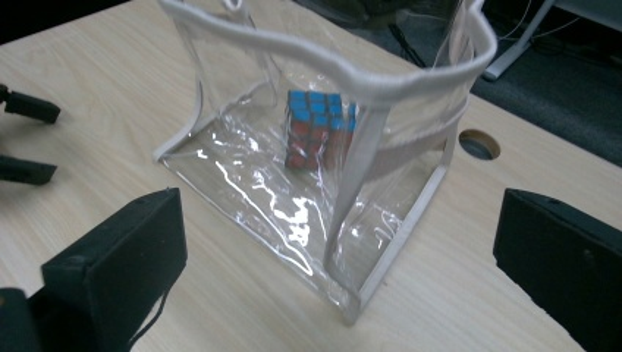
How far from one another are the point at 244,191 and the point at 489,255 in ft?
0.78

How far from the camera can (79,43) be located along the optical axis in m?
0.43

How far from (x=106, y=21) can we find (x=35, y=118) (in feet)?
0.71

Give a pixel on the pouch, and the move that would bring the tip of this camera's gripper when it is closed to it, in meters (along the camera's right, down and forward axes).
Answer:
[323, 182], offset (0.004, 0.001, 0.214)

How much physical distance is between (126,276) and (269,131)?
1.014 ft

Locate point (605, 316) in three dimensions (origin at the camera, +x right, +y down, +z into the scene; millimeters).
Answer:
(56, 27, 60)

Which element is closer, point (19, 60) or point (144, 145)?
point (144, 145)

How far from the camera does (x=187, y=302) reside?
0.817 ft

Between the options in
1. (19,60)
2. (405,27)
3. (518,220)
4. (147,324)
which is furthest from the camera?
(405,27)

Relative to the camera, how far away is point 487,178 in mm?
349

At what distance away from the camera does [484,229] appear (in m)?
0.31

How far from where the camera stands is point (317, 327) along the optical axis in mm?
246

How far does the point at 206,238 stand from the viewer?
0.924ft

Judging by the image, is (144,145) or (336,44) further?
(336,44)

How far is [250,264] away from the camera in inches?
10.67

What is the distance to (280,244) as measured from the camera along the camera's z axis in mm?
284

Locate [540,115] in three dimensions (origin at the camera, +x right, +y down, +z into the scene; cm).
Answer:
(103.6, -27.3, 142.4)

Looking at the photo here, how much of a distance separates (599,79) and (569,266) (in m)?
2.18
